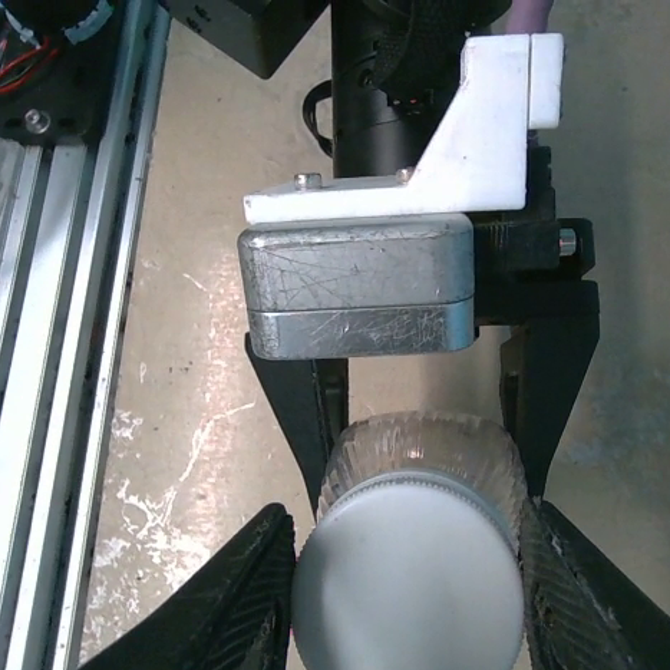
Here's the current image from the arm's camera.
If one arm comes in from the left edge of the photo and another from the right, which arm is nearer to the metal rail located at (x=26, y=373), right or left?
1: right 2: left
2
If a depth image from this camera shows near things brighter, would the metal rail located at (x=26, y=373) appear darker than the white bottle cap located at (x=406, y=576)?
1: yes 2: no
1
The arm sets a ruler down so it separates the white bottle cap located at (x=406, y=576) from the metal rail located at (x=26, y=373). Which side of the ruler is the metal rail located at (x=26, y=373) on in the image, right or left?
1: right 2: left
2
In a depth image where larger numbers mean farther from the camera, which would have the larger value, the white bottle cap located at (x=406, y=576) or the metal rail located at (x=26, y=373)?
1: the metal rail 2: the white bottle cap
1
